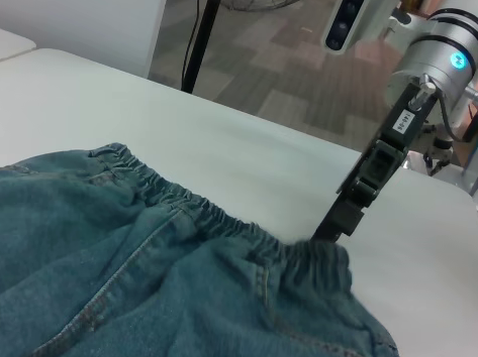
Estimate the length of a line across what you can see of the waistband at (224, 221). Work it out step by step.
Real size ≈ 20.6 cm
Edge pixels: (104, 165), (351, 280)
Size in the image = √((351 - 104)² + (280 - 165)²) = 272 px
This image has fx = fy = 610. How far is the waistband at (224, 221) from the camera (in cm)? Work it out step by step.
Depth = focal length · real size / size in the image = 610 · 20.6 / 272 = 46.2 cm
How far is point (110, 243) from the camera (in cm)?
39.9
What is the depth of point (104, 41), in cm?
87.9
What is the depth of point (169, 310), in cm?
36.2
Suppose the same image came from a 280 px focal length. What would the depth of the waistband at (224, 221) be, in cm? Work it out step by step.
Depth = focal length · real size / size in the image = 280 · 20.6 / 272 = 21.2 cm
